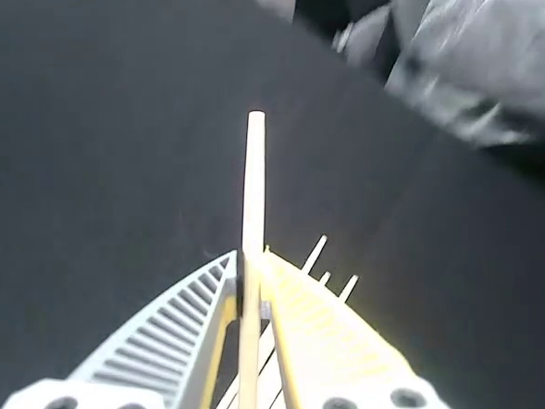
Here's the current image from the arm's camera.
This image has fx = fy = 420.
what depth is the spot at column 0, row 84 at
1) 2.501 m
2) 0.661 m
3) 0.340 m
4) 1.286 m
3
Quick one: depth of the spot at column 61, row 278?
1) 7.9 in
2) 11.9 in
2
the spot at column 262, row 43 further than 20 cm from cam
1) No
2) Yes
2
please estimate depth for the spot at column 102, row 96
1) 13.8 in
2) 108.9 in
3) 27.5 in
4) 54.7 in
1
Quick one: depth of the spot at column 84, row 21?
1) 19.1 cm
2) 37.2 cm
2
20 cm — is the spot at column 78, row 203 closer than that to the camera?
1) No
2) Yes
1
